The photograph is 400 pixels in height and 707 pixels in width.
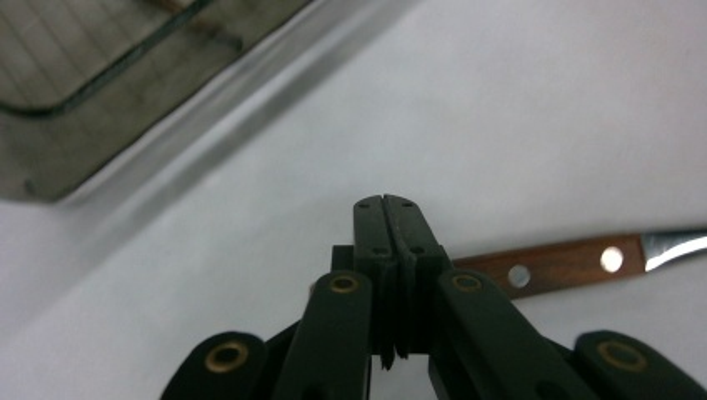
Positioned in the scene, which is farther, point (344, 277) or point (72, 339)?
point (72, 339)

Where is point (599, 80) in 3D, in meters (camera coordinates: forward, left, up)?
(0.119, -0.081, 0.040)

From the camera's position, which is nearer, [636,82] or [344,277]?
[344,277]

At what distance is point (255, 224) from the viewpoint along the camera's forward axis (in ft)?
0.392

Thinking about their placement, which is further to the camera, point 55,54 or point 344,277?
point 55,54

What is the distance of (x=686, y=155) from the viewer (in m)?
0.114

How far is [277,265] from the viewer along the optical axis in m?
0.117

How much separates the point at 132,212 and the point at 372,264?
9.3 centimetres

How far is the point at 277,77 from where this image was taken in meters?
0.125

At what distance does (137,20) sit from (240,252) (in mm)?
91

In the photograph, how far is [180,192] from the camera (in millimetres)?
122

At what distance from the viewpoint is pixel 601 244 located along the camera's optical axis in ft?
0.353

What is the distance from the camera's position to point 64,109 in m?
0.092

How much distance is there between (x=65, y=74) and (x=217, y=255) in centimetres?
8.5

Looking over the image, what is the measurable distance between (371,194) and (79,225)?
0.100 metres

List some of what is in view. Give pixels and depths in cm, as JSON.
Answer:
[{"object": "tray", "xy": [52, 125], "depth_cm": 9.3}]

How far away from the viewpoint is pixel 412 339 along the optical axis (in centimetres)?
7.4

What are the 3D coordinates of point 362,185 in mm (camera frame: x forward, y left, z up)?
(119, -3, 5)
